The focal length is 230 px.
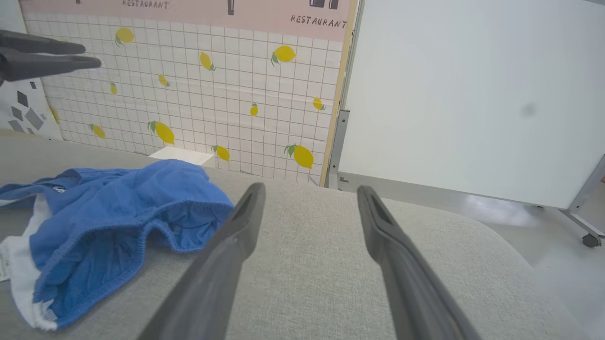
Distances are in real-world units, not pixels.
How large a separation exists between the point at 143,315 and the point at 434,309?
0.225 m

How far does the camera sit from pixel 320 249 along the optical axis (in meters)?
0.276

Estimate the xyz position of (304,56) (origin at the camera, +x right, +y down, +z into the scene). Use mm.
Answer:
(7, -365, 760)

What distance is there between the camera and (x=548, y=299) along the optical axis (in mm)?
245

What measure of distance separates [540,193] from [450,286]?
47.02 inches

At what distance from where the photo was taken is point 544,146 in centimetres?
93.1

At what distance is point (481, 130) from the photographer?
3.098 feet

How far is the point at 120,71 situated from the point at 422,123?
47.93 inches

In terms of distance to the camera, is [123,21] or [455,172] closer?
[123,21]

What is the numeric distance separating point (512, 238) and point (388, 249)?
1269 millimetres

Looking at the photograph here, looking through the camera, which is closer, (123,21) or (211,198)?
(211,198)

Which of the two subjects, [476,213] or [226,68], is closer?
[226,68]

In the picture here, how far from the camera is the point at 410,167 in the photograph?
41.66 inches

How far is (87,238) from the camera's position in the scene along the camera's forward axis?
7.92 inches

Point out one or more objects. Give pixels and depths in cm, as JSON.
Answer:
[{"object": "white board", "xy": [473, 94], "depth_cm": 89.3}, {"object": "lemon-print wall", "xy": [189, 94], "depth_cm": 87.5}]

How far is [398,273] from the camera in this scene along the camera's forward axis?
2.62 inches

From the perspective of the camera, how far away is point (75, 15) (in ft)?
2.637

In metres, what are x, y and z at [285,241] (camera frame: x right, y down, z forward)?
(-0.020, 0.088, 0.280)
